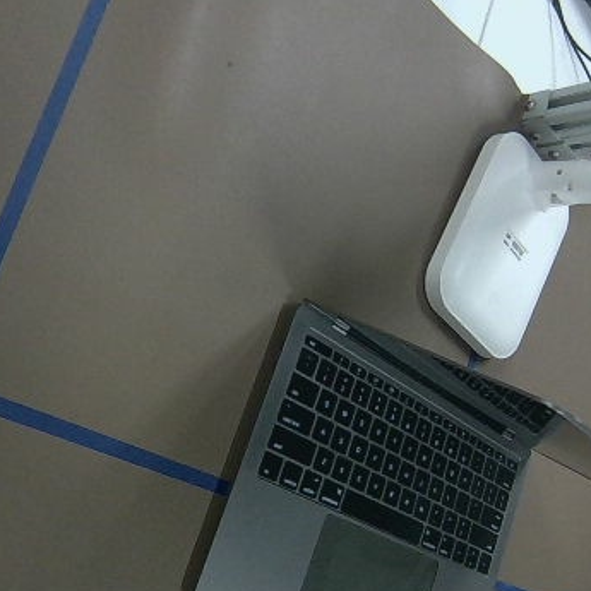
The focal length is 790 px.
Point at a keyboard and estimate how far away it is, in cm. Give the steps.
Location: (357, 446)
Edges: (367, 523), (421, 401)
Apparent span = √((421 − 367)² + (523 − 401)²) = 133 px
True span ≈ 10.3 cm
Distance from the camera = focal length × true span / apparent span = 790 × 10.3 / 133 = 61.2 cm
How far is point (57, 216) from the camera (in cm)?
43.2
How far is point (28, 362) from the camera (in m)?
0.426
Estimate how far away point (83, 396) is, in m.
0.447
